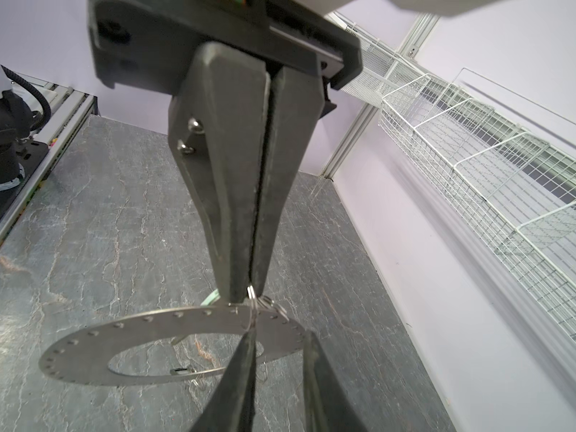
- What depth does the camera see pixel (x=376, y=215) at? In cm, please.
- Estimated at 70.1cm.
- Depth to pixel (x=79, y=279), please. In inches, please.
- About 12.7in from the camera.
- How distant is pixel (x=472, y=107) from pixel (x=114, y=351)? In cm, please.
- Looks like 66.3cm.
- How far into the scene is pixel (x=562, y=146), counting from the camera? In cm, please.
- It's roughly 39.3cm from the lens.
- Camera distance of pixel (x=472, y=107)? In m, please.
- I'd estimate 0.509m.
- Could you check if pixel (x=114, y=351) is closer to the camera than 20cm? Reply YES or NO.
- YES
